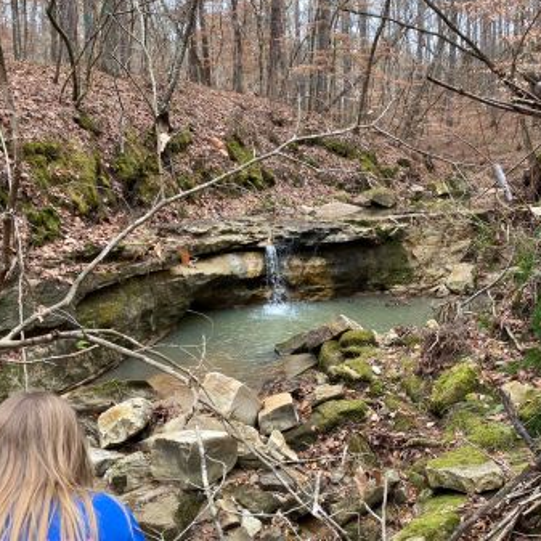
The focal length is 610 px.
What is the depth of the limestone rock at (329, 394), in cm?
629.9
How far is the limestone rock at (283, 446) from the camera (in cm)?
546.1
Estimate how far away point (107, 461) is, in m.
5.395
